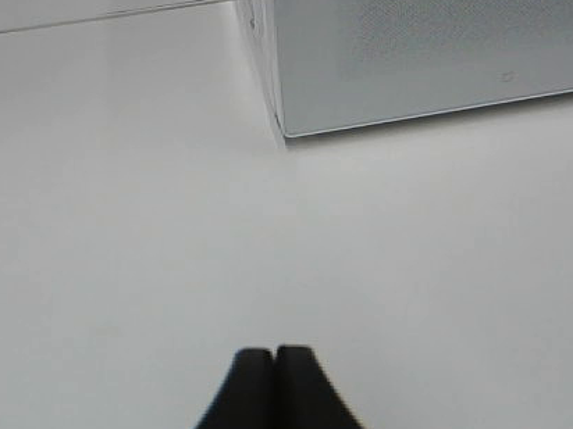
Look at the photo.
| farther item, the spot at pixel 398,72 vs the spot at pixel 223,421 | the spot at pixel 398,72 |
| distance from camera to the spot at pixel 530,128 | 21.9 inches |
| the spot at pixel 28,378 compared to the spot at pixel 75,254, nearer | the spot at pixel 28,378 |
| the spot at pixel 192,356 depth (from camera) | 17.0 inches |
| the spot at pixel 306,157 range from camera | 21.7 inches |
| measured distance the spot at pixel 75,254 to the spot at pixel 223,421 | 17.0 inches |
